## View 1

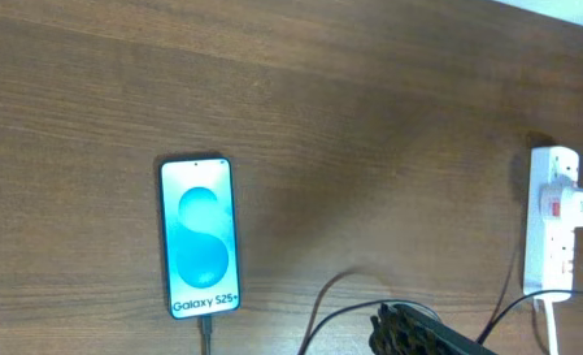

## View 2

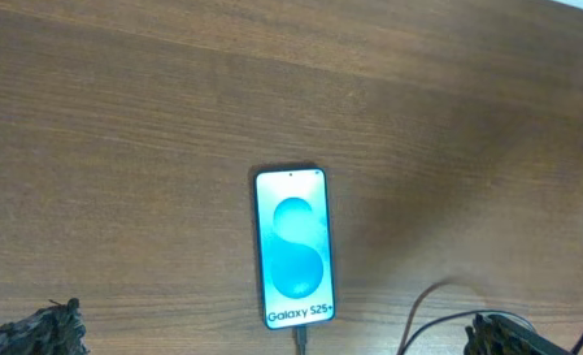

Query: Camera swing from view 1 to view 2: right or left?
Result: left
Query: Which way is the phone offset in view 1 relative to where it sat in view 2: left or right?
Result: left
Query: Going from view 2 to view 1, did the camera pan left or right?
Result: right
